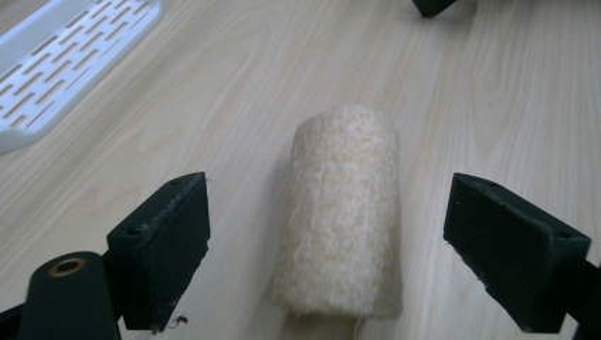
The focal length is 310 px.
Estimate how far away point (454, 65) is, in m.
0.209
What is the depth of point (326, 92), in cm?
19.7
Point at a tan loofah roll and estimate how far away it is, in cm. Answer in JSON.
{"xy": [336, 278], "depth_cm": 9.7}
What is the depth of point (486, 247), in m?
0.078
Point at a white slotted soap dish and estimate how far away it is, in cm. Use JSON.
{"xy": [65, 46], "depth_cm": 21.4}
